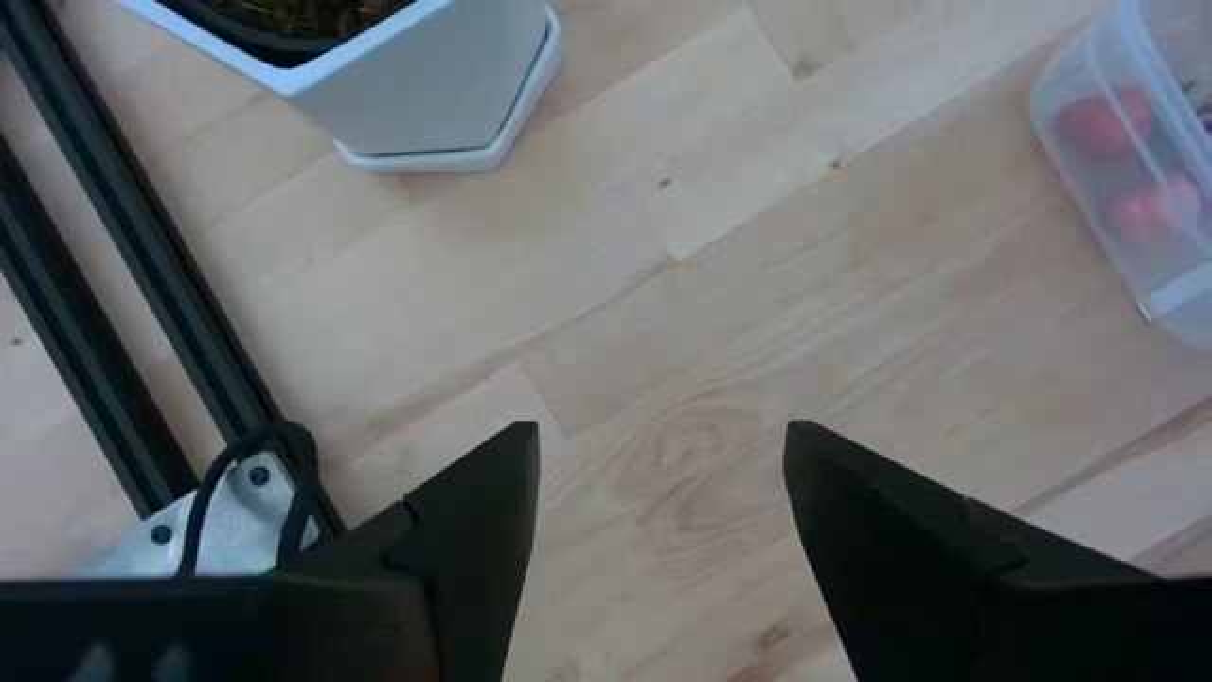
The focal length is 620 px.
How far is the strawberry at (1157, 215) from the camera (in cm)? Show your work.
Physical span: about 2.2 cm
Edges: (1145, 187), (1167, 235)
Apparent span = sqrt((1167 - 1145)^2 + (235 - 187)^2) = 53 px
Depth = focal length * physical span / apparent span = 620 * 2.2 / 53 = 25.7 cm
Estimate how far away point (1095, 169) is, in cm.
26.9
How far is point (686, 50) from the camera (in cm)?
30.6
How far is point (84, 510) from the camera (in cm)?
31.3
